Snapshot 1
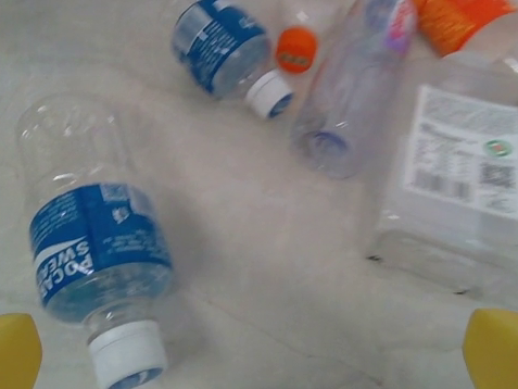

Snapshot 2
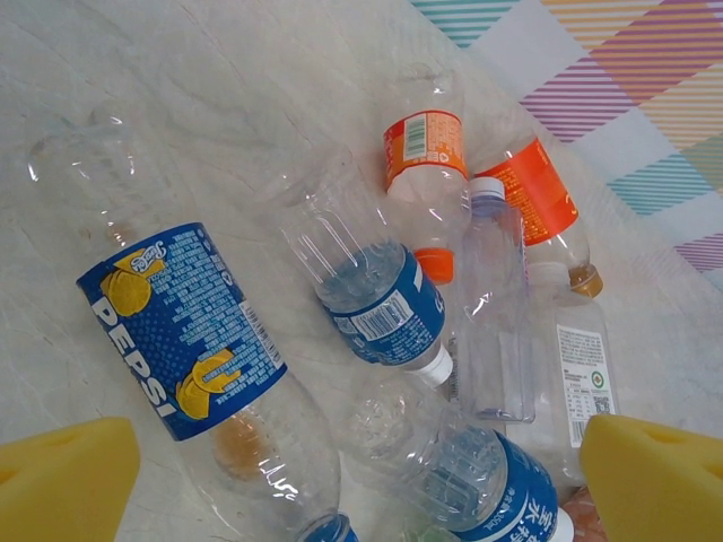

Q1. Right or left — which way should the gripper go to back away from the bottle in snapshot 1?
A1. right

